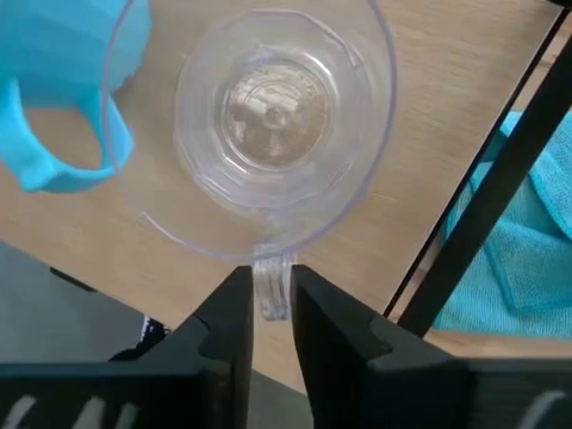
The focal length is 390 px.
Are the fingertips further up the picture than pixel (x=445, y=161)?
no
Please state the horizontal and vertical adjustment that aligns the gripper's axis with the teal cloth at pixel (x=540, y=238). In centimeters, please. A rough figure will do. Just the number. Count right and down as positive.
[20, 5]
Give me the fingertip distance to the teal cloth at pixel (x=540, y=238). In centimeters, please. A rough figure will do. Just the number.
26
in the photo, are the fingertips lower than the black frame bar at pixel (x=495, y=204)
yes
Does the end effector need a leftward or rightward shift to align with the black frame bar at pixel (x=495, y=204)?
right
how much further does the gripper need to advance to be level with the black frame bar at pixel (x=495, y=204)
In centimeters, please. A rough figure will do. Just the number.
2
